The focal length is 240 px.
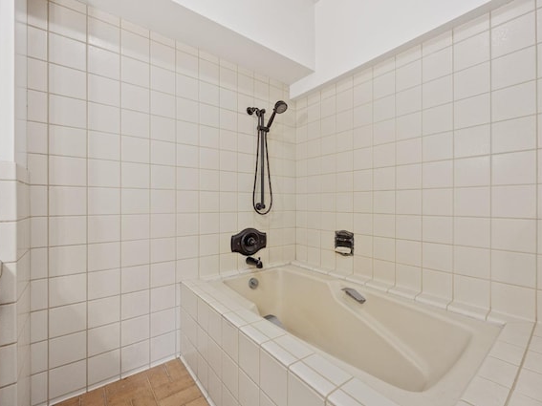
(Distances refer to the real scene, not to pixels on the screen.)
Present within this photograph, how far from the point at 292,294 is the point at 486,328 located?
108cm

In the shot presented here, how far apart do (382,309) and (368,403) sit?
0.80 m

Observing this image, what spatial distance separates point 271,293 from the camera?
178cm

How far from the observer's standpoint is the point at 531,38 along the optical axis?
0.96 metres

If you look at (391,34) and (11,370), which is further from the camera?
(391,34)

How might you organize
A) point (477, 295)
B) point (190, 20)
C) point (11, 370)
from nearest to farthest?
point (11, 370) < point (477, 295) < point (190, 20)

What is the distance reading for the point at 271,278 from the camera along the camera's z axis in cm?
180

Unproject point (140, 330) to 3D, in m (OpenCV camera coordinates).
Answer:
(-0.73, 0.72, 1.36)

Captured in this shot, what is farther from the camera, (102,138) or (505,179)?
(102,138)

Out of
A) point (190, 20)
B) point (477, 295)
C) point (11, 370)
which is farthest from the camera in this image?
point (190, 20)

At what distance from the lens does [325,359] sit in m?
0.73

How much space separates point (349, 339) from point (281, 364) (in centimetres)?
78

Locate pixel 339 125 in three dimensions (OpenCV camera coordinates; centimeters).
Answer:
(49, -55, 168)

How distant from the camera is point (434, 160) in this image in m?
1.22

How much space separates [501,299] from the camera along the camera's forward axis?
1024mm

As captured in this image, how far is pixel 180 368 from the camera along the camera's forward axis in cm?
137

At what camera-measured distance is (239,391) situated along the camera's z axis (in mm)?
905

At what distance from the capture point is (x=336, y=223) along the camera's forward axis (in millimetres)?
1703

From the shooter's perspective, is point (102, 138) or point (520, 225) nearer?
point (520, 225)

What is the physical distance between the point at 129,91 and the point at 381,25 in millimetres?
1497

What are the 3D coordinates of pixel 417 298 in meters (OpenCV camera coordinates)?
(0.76, 0.49, 1.21)

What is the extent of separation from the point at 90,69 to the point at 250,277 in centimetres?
152

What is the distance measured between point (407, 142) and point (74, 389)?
2.13 meters
